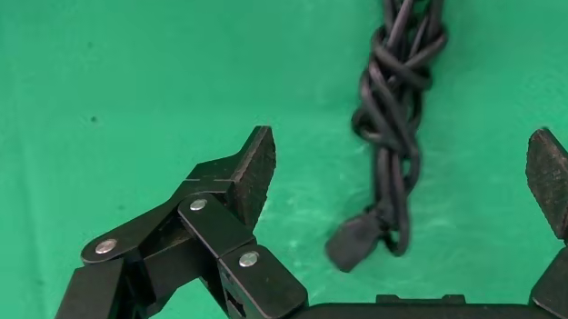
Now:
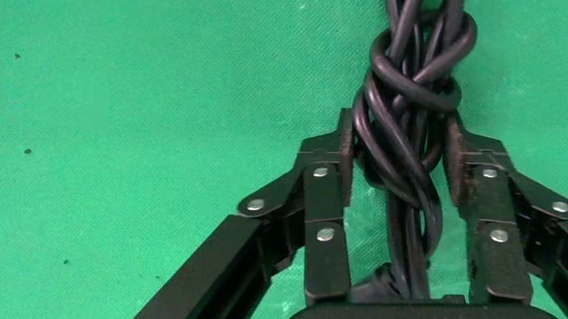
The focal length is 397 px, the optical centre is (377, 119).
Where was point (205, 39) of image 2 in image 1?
[236, 32]
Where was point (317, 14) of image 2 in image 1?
[322, 13]
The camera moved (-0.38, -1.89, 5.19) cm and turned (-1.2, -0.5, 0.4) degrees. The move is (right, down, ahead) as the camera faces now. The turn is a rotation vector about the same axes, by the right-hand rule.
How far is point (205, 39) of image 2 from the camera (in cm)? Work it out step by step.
Match in image 1: (236, 32)
Lens distortion: small
Corrected for the turn = (236, 32) rotated by (1.2, 0.5, -0.4) degrees = (239, 25)
Shift in x = 239 - 205 = 34 px
Pixels from centre = 239 - 377 = -138 px
Depth = (focal length · move right - pixels from centre · move ahead) / shift = (397 · (-0.38) - (-138) · 5.19) / 34 = (-150.86 - (-716.22)) / 34 = 565.36 / 34 = 16.6 cm
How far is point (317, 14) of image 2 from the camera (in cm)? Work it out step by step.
Match in image 1: (322, 13)
Lens distortion: small
Corrected for the turn = (322, 13) rotated by (1.2, 0.5, -0.4) degrees = (324, 5)
Shift in y = 5 - 14 = -9 px, too small to triangulate
Depth ≈ 16.9 cm
